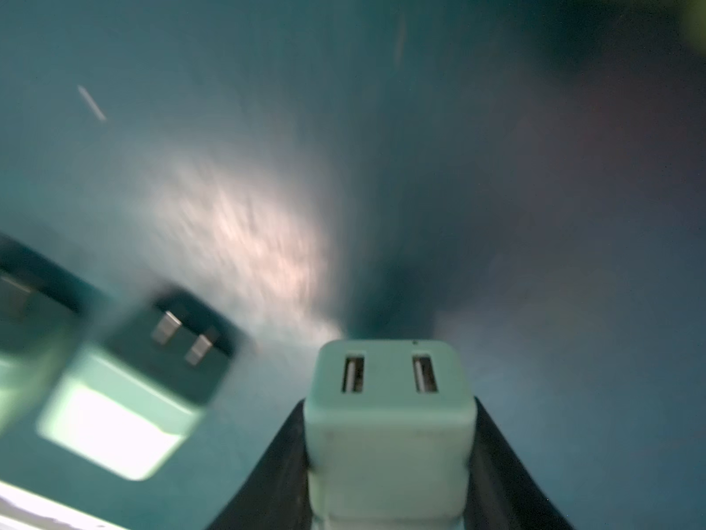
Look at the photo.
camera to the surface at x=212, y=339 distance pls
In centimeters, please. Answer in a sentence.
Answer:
The range from the camera to the surface at x=212, y=339 is 12.6 cm.
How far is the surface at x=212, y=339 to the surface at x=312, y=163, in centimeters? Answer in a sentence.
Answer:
The direct distance between the surface at x=212, y=339 and the surface at x=312, y=163 works out to 7.8 cm.
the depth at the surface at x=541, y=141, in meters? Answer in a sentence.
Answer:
In camera coordinates, the surface at x=541, y=141 has a depth of 0.097 m.
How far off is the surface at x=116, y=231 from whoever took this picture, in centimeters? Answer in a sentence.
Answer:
The estimated depth of the surface at x=116, y=231 from the camera is 11.4 cm.
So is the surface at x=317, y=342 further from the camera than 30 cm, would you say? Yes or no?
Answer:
no
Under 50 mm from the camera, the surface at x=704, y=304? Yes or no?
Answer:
no
